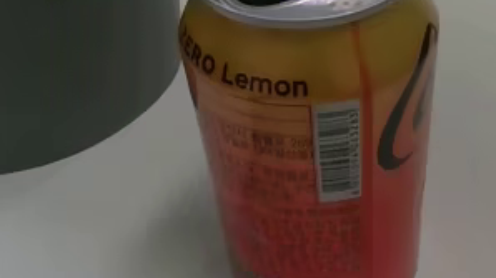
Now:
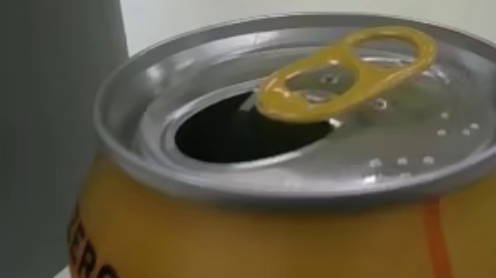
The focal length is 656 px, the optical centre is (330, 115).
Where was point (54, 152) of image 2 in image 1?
[131, 23]
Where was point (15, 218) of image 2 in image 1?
[106, 70]
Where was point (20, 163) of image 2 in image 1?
[112, 28]
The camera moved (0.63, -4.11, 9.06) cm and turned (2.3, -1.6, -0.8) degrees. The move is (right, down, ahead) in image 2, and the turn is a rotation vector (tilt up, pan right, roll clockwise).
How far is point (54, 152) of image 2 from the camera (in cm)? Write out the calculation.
In image 1: (131, 23)
Lens distortion: small
Corrected for the turn = (131, 23) rotated by (-2.3, 1.6, 0.8) degrees = (153, 48)
Parallax in y = 48 - 152 = -104 px
Pixels from centre = 48 - 115 = -67 px
Depth = (focal length * move down - pixels from centre * move ahead) / parallax = (656 * (-4.11) - (-67) * 9.06) / (-104) = (-2696.16 - (-607.02)) / (-104) = -2089.14 / (-104) = 20.1 cm
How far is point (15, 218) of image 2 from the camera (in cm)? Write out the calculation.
In image 1: (106, 70)
Lens distortion: small
Corrected for the turn = (106, 70) rotated by (-2.3, 1.6, 0.8) degrees = (127, 94)
Parallax in y = 94 - 218 = -124 px
Pixels from centre = 94 - 115 = -21 px
Depth = (focal length * move down - pixels from centre * move ahead) / parallax = (656 * (-4.11) - (-21) * 9.06) / (-124) = (-2696.16 - (-190.26)) / (-124) = -2505.9 / (-124) = 20.2 cm
